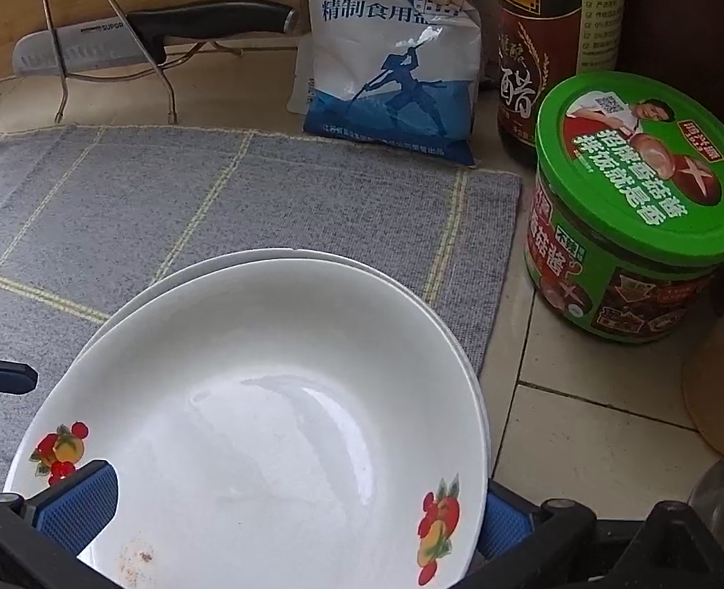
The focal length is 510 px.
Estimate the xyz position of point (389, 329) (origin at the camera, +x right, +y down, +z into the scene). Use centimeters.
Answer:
(0.8, 1.0, 14.8)

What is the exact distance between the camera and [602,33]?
207 mm

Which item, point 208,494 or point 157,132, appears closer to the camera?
point 208,494

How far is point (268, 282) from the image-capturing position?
0.527ft

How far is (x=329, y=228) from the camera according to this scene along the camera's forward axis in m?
0.278

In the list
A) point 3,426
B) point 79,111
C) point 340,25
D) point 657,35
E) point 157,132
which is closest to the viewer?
point 657,35

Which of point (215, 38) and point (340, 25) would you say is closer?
point (340, 25)

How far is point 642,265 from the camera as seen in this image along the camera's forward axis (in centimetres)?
17.5

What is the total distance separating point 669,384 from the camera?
20.7cm

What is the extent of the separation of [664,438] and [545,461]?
59 mm

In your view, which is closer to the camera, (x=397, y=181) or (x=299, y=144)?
(x=397, y=181)

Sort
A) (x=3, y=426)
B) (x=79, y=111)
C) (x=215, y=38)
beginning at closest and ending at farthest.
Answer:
(x=3, y=426), (x=215, y=38), (x=79, y=111)

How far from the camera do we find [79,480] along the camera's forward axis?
102mm

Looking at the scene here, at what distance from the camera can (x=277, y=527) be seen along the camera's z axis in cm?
14.3

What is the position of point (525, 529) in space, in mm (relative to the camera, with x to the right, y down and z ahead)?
(34, 45, 91)

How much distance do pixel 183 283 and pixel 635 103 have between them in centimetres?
20.3

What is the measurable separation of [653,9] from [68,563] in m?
0.287

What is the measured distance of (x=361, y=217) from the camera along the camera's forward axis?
0.279m

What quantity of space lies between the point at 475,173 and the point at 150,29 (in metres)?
0.248

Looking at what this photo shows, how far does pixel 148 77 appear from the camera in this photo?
1.365 ft

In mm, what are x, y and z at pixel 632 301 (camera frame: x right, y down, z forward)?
(113, 0, 193)

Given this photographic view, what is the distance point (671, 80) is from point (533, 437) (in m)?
0.188

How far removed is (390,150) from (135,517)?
0.244m
